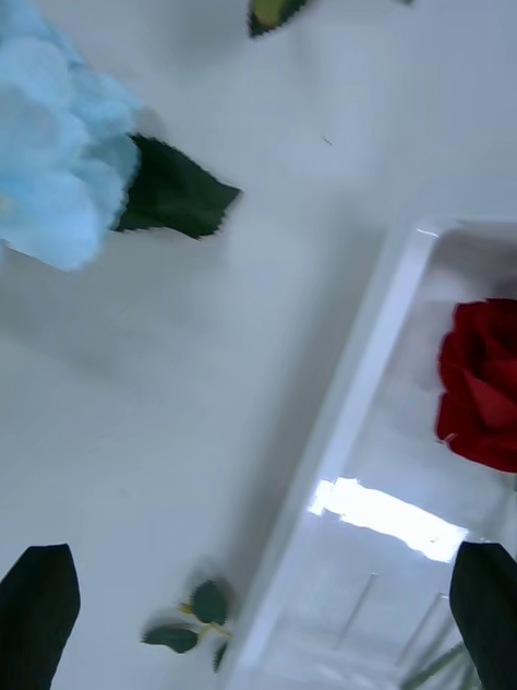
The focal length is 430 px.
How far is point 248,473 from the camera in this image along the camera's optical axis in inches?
10.53

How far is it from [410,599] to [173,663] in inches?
7.35

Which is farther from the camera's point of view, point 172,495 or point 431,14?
point 172,495

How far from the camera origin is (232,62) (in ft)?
0.648

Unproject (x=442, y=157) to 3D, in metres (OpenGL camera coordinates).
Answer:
(0.089, 0.091, -0.207)

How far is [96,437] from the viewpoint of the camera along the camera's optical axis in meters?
0.263

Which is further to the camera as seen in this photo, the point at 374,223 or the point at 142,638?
the point at 142,638

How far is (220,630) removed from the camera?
12.04 inches

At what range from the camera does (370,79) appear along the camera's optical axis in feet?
0.649

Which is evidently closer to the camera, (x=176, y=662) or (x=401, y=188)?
(x=401, y=188)

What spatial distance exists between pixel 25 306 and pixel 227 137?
0.471ft

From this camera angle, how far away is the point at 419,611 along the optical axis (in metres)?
0.288

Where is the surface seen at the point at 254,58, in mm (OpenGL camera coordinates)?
(-2, 133, -197)

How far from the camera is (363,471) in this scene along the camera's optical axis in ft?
0.825

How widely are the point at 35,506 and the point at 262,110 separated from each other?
277 millimetres

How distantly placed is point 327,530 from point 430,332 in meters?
0.137

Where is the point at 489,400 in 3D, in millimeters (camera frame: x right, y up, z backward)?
(102, -24, -189)

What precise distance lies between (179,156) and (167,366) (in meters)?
0.112

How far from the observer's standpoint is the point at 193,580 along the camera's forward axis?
0.975 feet

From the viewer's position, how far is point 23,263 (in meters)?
0.231
